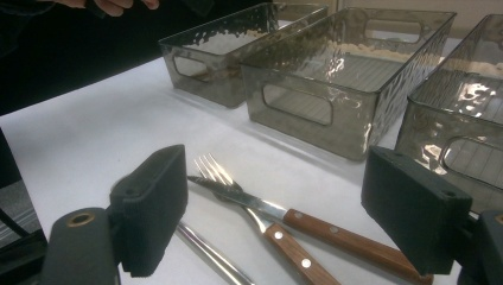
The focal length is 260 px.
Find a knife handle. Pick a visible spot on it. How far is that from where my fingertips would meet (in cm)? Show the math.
Where the fingertips would meet: pixel (271, 157), depth ≈ 11.2 cm
Knife handle: pixel (381, 254), depth ≈ 16.6 cm
Forward = object depth − fingertip depth = 16.6 − 11.2 = 5.4 cm
Right of the fingertips ≈ 7.6 cm
Down from the fingertips ≈ 6.6 cm
Straight-line distance = √(forward² + right² + down²) = √(5.4² + 7.6² + 6.6²) = 11.4 cm
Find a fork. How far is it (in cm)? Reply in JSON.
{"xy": [307, 270], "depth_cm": 16.5}
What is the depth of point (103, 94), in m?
0.448
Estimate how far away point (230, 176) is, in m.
0.257
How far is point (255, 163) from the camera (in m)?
0.268
